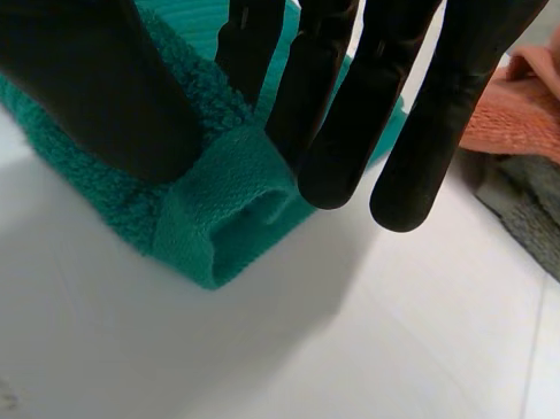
Operator: depth of the spot at 16,193
(1) 233 mm
(2) 112 mm
Robot: 2
Operator: Tell me how far into the scene the spot at 177,335 sits, measured from the camera.
(1) 537 mm
(2) 115 mm
(3) 249 mm
Robot: 2
Operator: Which one's further back, the spot at 503,301 or the spot at 338,282?
(1) the spot at 503,301
(2) the spot at 338,282
Robot: 1
Operator: closer to camera: the spot at 539,299 or the spot at 71,165?
(1) the spot at 71,165
(2) the spot at 539,299
Robot: 1
Operator: Looking at this photo, what's the depth of the spot at 377,163?
(1) 445 mm
(2) 151 mm
(3) 310 mm
(4) 216 mm
Robot: 4
